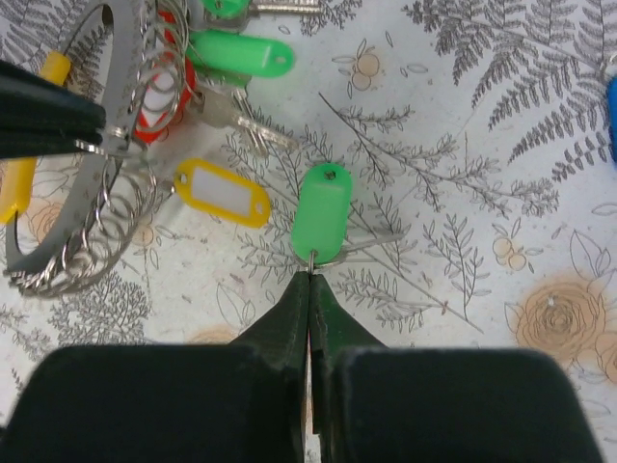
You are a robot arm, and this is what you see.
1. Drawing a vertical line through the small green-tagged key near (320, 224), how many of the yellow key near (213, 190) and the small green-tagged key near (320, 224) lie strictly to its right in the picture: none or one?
none
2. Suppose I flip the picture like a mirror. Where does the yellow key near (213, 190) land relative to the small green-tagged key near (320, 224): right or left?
right
